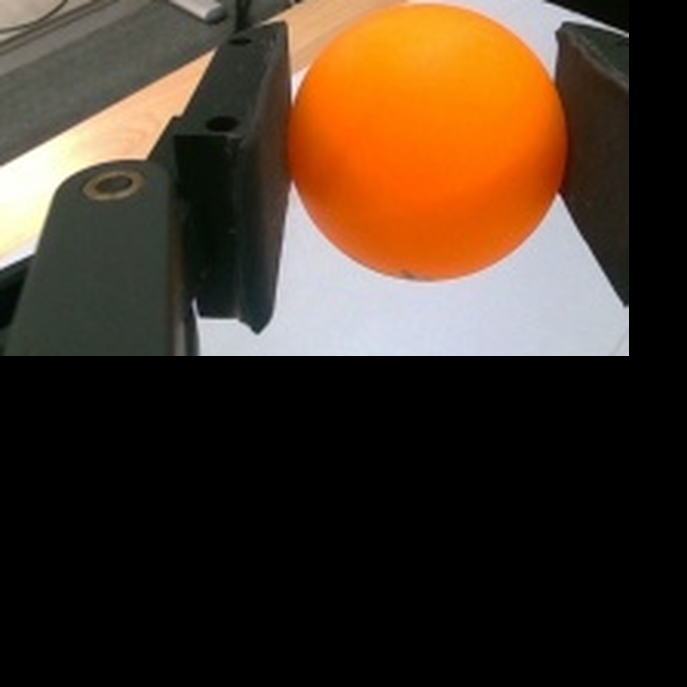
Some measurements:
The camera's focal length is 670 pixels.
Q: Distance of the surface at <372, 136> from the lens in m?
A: 0.097 m
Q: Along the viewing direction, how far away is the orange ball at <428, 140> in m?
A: 0.095 m
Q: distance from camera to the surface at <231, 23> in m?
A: 1.875 m
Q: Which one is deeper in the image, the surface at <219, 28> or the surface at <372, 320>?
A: the surface at <219, 28>
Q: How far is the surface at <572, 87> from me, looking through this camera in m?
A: 0.104 m
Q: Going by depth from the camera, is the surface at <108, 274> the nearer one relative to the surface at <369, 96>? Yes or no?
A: yes
